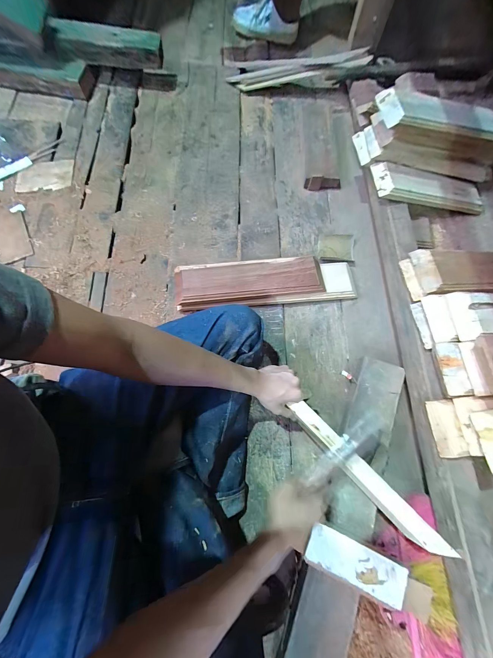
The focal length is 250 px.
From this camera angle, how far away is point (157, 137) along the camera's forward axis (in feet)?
2.79

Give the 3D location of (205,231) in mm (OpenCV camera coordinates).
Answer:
(-121, -283, 744)

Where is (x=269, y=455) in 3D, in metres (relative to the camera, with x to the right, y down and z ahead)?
(0.053, 0.294, 0.569)

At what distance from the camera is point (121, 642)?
0.26 m

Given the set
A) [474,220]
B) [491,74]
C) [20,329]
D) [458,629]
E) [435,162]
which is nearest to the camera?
[20,329]

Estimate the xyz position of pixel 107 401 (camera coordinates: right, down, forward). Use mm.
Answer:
(-229, 121, 407)

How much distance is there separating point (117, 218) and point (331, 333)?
0.70 metres

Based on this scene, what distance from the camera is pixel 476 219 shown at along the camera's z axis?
76.9 cm

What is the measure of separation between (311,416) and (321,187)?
27.61 inches

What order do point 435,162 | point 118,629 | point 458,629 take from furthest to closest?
point 435,162 → point 458,629 → point 118,629

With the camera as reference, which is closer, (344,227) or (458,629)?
(458,629)

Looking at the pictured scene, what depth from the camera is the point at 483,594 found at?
0.42 m

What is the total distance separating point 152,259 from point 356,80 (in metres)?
0.87

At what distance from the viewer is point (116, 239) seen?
2.403 feet

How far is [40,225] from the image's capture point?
717mm

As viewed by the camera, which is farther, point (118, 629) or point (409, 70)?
point (409, 70)

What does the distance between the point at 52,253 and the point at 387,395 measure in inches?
36.93

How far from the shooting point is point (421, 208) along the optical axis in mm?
758

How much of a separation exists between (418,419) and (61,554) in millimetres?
645

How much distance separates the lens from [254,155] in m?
0.86

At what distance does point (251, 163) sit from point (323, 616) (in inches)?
44.73

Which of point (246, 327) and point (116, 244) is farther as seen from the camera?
point (116, 244)

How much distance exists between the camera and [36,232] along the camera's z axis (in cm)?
70.2
